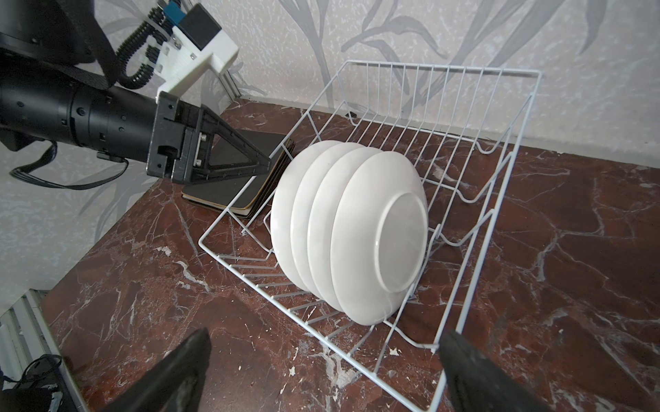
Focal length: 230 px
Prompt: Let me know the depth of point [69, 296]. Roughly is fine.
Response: ~0.51 m

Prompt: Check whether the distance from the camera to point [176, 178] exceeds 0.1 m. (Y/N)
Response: Y

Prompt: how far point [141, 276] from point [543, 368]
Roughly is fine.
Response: ~0.67 m

